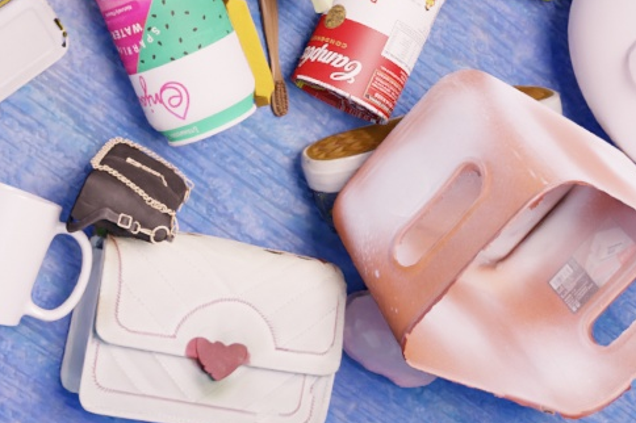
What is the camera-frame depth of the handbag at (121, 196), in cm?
89.5
